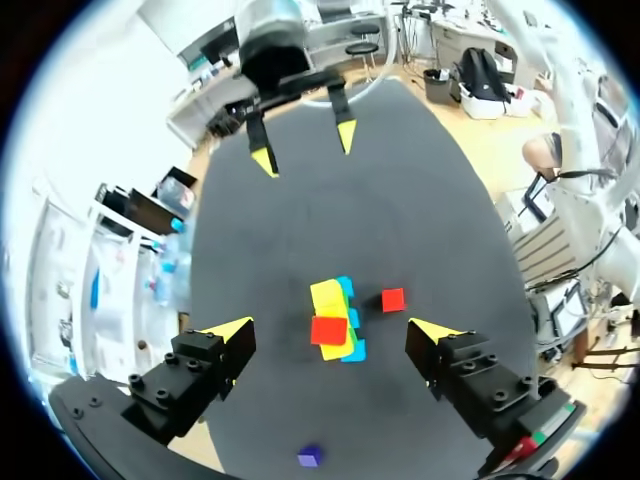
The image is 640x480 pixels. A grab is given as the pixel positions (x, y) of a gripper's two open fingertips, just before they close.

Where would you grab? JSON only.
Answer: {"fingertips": [[375, 294], [412, 308]]}

